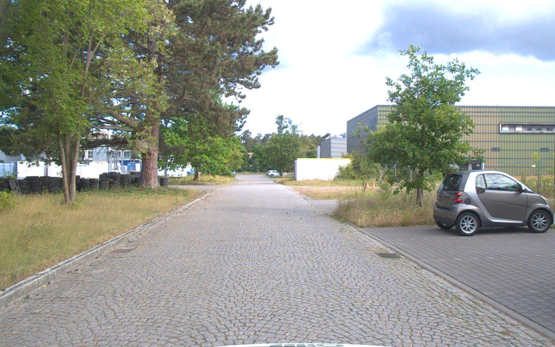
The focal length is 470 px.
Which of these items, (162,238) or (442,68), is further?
(442,68)

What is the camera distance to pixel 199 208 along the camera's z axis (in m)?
19.6

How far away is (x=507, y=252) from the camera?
29.7 feet

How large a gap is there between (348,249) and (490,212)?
170 inches

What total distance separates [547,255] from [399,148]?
703 centimetres

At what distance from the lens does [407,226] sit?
1336 centimetres

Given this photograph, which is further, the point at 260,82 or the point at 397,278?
the point at 260,82

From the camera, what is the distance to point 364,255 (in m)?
8.92

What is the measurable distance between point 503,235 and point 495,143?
6318 cm

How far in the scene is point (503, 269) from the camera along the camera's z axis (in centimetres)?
761

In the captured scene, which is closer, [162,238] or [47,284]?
[47,284]

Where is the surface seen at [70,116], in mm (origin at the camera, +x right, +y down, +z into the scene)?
(-6210, -1517, 13713)

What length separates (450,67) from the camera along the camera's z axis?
49.2 ft

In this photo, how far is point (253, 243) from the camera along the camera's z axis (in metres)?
10.1

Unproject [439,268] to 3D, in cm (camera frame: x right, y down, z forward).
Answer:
(268, 158, 792)

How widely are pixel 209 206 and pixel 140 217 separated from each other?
20.7ft

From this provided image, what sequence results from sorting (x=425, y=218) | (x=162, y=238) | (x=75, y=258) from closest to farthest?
(x=75, y=258), (x=162, y=238), (x=425, y=218)

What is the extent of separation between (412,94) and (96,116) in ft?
39.0

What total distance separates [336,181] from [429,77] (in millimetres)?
34498

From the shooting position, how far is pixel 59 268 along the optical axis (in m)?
7.29

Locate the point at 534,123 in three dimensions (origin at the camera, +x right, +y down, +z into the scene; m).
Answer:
(37.39, -6.64, 68.99)

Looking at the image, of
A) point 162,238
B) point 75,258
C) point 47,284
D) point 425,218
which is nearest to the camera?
point 47,284

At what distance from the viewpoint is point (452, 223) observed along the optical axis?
1298cm
